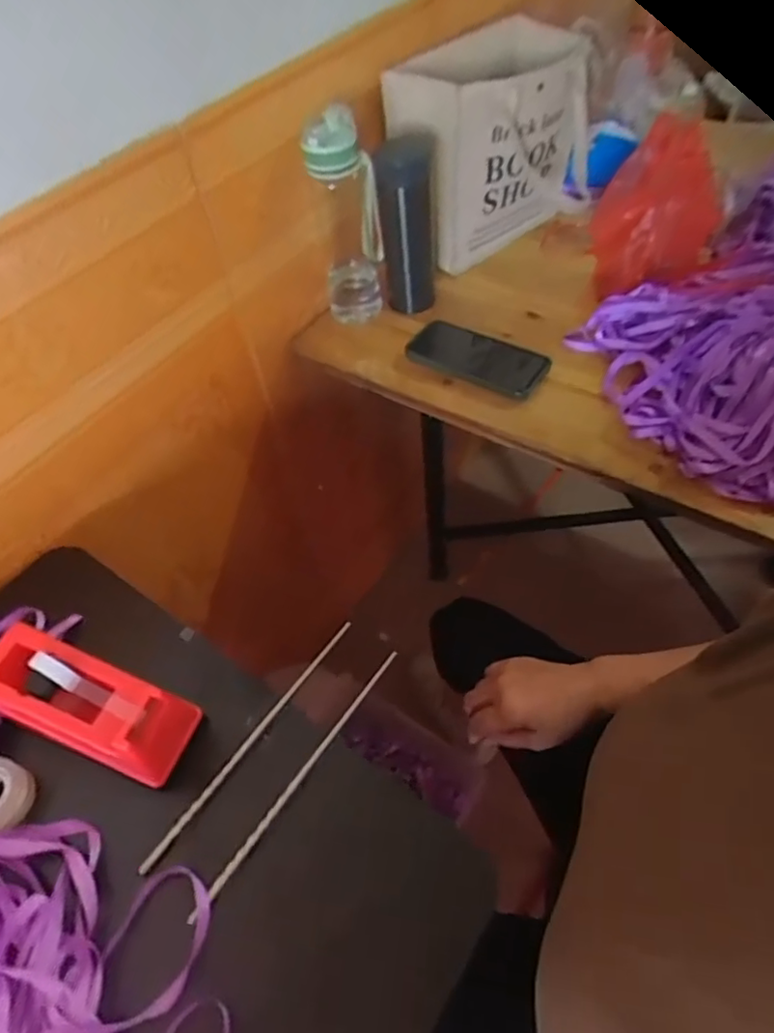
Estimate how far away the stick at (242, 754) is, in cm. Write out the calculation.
Edges: (350, 622), (139, 874)
Real size ≈ 24.8 cm
Size in the image = √((350 - 139)² + (874 - 622)²) = 329 px
Focal length ≈ 610 px
Depth = focal length · real size / size in the image = 610 · 24.8 / 329 = 46.0 cm
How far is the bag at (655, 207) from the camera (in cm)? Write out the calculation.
Edges: (664, 112), (664, 282)
Real size ≈ 20.4 cm
Size in the image = 282 - 112 = 170 px
Depth = focal length · real size / size in the image = 610 · 20.4 / 170 = 73.2 cm
